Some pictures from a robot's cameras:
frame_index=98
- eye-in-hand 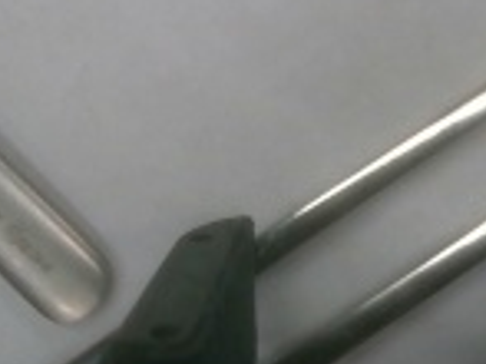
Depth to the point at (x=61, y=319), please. 11.6 centimeters
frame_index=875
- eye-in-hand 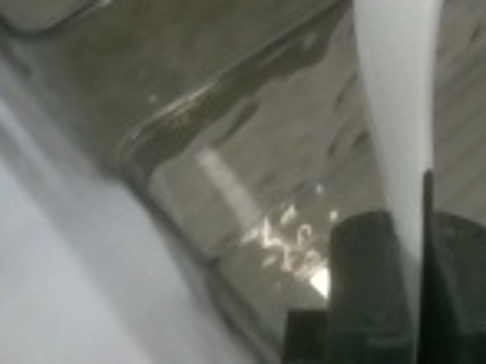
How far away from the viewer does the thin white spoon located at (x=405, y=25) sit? 8.8 centimeters
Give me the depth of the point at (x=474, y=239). 8.7 centimeters
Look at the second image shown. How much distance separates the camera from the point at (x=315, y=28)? 19.6 centimeters
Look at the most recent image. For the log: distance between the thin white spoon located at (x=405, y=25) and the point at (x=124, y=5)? 13.8 centimeters
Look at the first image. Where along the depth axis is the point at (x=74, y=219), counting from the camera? 11.8 centimeters
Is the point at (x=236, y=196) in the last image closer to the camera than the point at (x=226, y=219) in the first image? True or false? false
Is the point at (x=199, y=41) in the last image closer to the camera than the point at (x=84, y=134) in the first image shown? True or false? false
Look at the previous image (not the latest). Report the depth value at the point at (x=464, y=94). 11.0 centimeters
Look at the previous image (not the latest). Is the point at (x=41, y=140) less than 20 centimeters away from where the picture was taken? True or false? true
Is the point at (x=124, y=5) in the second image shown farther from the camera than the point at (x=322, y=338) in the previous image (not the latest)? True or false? true
